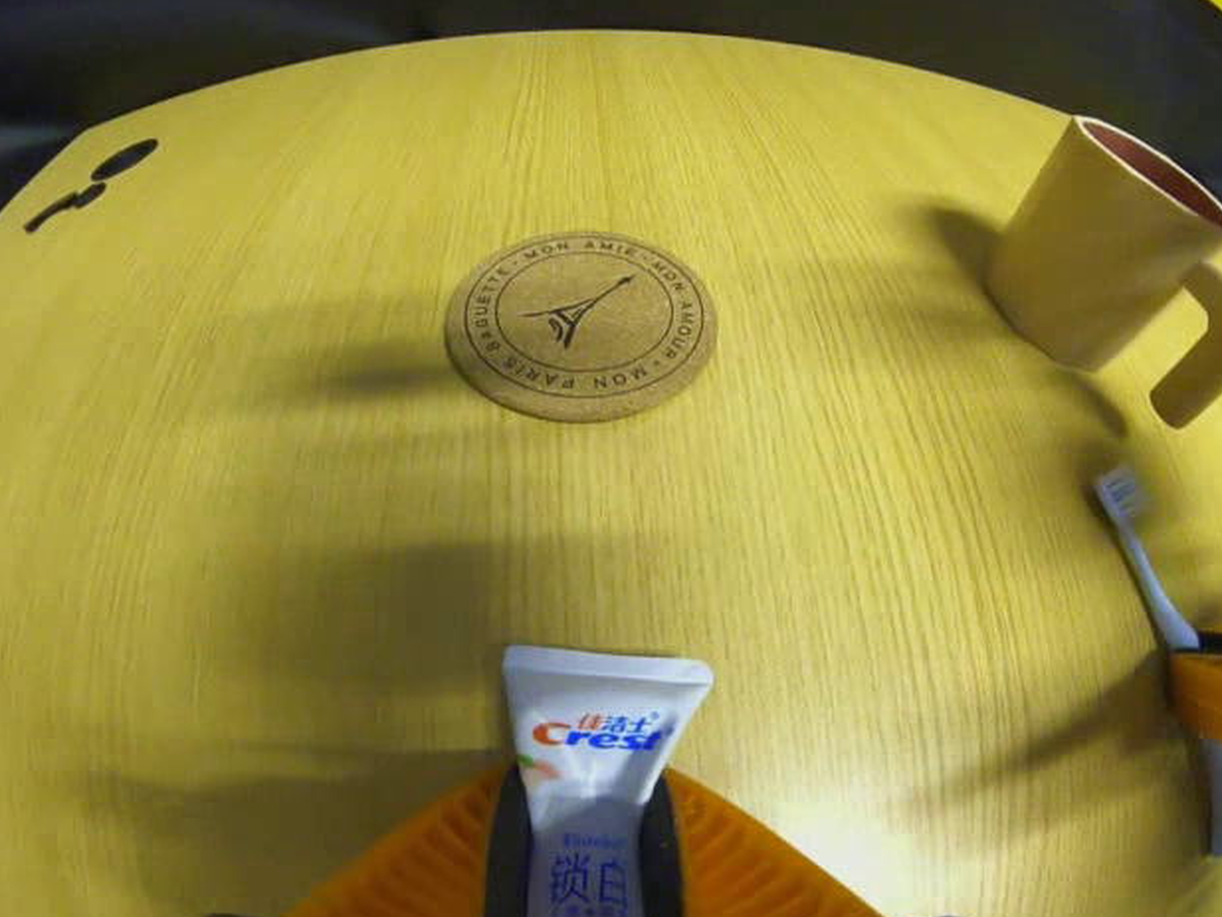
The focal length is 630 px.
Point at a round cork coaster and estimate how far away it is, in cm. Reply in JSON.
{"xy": [583, 319], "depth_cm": 19.1}
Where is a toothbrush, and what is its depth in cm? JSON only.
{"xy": [1120, 488], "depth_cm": 16.6}
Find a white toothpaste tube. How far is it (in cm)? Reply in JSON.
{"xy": [601, 706], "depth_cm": 12.9}
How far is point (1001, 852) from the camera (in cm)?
12.1
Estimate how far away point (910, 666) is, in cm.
14.5
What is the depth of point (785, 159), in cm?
24.4
